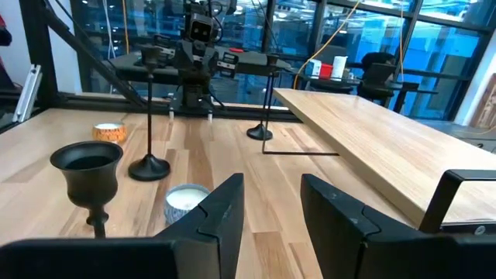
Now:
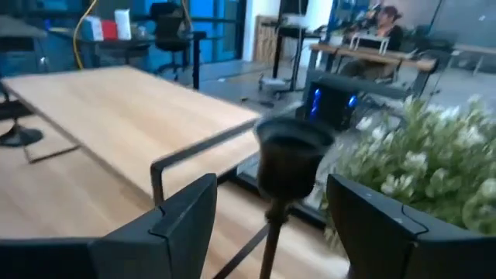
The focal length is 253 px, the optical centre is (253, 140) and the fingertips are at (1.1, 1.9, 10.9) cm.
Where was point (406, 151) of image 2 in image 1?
out of view
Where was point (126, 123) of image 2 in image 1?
[372, 138]
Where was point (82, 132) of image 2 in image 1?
[337, 136]
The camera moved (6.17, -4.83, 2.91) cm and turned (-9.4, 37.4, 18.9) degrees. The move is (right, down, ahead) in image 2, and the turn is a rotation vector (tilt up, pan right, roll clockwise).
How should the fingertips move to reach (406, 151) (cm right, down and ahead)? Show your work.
Match in image 1: out of view, so can't triangulate
Estimated depth ≈ 19.2 cm
Right of the camera ≈ 11.8 cm
Down from the camera ≈ 0.8 cm
From the fingertips = (right, down, depth) - fingertips = (11.8, 0.8, 19.2) - (1.1, 1.9, 10.9) = (10.7, -1.1, 8.3) cm
Between the fingers? no
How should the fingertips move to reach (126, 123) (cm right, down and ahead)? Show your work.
Match in image 1: (372, 138)
Lens distortion: small
With the camera's turn undone = (372, 138) rotated by (9.4, -37.4, -18.9) degrees = (188, 87)
Shift in x = 188 - 126 = 62 px
Pixels from centre = 188 - 253 = -65 px
Depth = (focal length × move right - pixels from centre × move ahead) / shift = (253 × 6.17 - (-65) × 2.91) / 62 = (1561.01 - (-189.15)) / 62 = 1750.16 / 62 = 28.2 cm
Right of the camera = (x - centre x) × depth / focal length = (126 - 253) × 28.2 / 253 = -14.2 cm
Down from the camera = (y - centre y) × depth / focal length = (123 - 140) × 28.2 / 253 = -1.9 cm
From the fingertips = (right, down, depth) - fingertips = (-14.2, -1.9, 28.2) - (1.1, 1.9, 10.9) = (-15.3, -3.8, 17.3) cm
Between the fingers? no
